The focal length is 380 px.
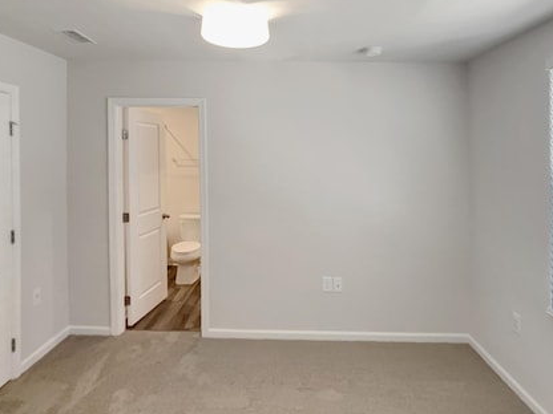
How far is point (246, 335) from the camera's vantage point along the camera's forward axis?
337 centimetres

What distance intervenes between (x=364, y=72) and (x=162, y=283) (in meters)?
2.95

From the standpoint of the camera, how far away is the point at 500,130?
8.63 ft

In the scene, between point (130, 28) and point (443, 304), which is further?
point (443, 304)

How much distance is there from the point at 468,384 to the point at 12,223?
3359 millimetres

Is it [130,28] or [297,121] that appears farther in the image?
[297,121]

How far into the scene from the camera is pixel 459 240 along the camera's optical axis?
10.5ft

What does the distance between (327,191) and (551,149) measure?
63.6 inches

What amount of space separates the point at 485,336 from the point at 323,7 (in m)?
2.72

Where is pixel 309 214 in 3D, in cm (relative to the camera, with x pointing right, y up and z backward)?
(29, -5, -326)

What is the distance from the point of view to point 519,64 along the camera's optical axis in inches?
93.3

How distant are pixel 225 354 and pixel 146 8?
8.26 feet

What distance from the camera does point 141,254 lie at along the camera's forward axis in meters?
3.63

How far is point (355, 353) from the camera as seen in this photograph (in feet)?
10.1

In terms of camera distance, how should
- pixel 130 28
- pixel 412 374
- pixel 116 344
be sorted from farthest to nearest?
pixel 116 344, pixel 412 374, pixel 130 28

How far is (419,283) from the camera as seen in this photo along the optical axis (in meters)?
3.25

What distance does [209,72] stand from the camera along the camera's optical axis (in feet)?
10.3

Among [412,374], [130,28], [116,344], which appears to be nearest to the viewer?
[130,28]

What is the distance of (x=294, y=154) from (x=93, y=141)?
1726 mm

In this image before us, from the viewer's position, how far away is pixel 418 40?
8.23 ft

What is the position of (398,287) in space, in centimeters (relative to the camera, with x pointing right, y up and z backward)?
(106, -69, -327)

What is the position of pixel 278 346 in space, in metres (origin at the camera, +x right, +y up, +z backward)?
(0.02, -1.16, -3.22)

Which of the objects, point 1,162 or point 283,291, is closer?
point 1,162
